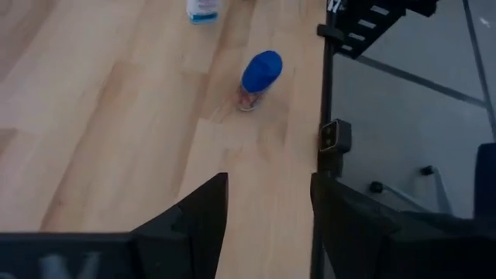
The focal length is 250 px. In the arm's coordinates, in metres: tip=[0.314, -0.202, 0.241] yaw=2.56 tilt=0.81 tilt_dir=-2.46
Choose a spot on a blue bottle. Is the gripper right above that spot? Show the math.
Blue bottle: pixel (260, 74)
Where the gripper would land: (201, 230)
Offset right in the image ≈ 0.049 m
Offset up in the image ≈ 0.186 m
Image right, in the arm's axes = (cos(yaw), sin(yaw)) = (cos(2.56), sin(2.56)) = (-0.836, 0.549)
Image up, in the arm's axes = (-sin(yaw), cos(yaw)) = (-0.549, -0.836)
Move = offset right × image right + offset up × image up = 0.049 × (-0.836, 0.549) + 0.186 × (-0.549, -0.836) = (-0.143, -0.129) m
Goal = tip + move = (0.314, -0.202) + (-0.143, -0.129) = (0.171, -0.331) m
Distance to move = √((-0.143)² + (-0.129)²) = 0.193 m
Lined up (within 0.02 m)? 0.193 ≥ 0.02, so no
